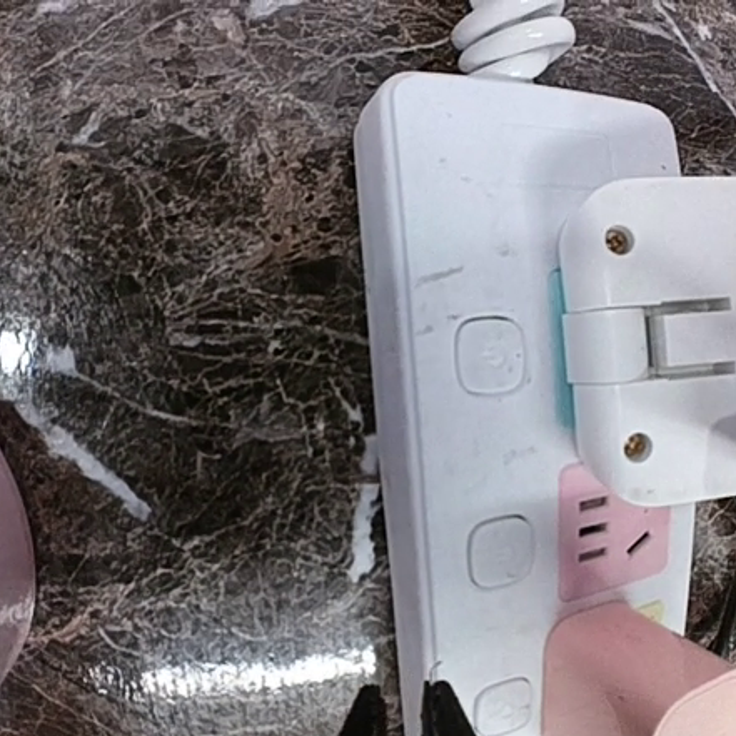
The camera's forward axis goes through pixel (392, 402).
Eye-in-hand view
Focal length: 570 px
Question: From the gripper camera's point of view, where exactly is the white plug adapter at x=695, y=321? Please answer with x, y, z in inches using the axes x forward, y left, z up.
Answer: 3.9, -2.3, 0.6

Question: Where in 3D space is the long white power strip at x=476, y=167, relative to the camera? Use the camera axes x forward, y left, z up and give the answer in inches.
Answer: 4.3, -0.7, 1.9

